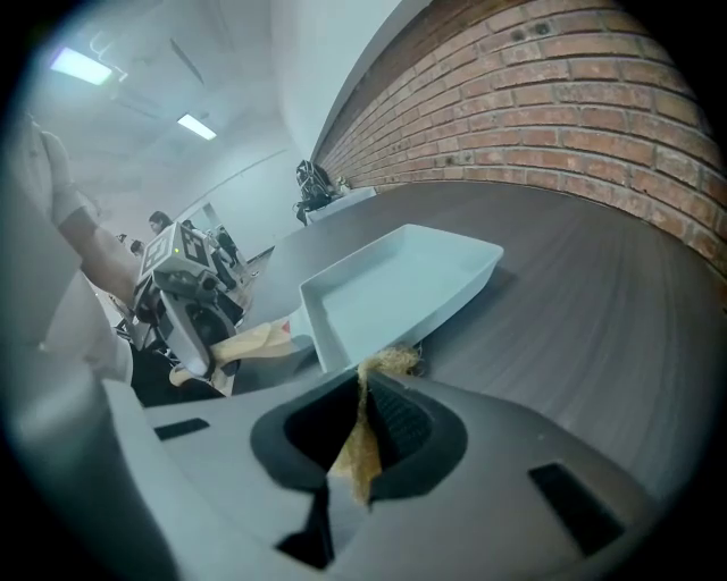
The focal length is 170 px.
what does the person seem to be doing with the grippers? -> they seem to be holding a pale pan-like tray with one gripper and working on it with a bristly tool in the other.
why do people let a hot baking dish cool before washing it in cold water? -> a sudden temperature change can crack or warp it.
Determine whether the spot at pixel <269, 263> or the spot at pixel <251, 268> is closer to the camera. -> spot at pixel <269, 263>
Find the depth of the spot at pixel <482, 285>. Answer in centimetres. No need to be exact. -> 15
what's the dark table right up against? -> a brick wall
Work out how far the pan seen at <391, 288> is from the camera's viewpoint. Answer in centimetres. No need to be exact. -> 22
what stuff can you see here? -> a pale tray with a handle, grippers, a dark table, bricks, ceiling lights, people
